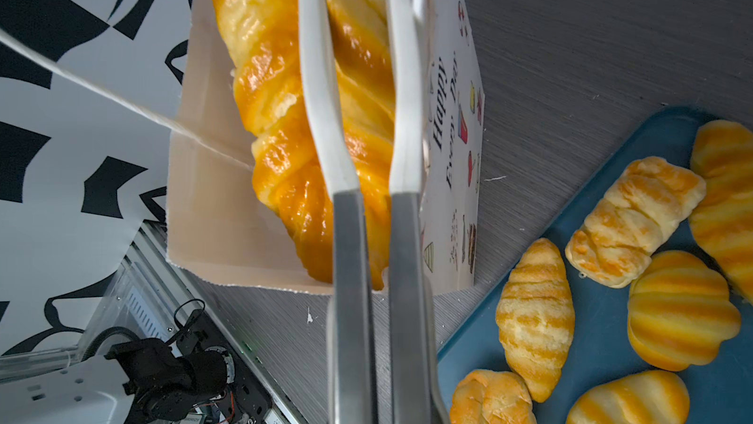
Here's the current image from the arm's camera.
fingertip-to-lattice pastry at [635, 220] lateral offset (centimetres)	right: 21.1
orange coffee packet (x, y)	Not found.
